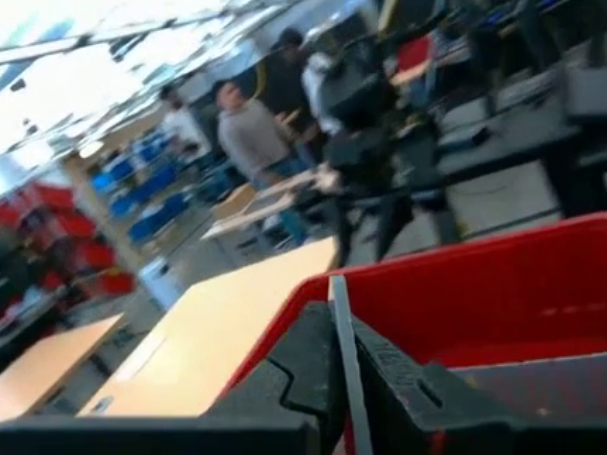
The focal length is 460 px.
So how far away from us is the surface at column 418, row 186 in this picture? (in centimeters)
The camera is 51.7 cm from the surface at column 418, row 186.
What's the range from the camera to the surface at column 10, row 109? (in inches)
The surface at column 10, row 109 sits about 171.2 in away.
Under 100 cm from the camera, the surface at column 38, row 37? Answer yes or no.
No
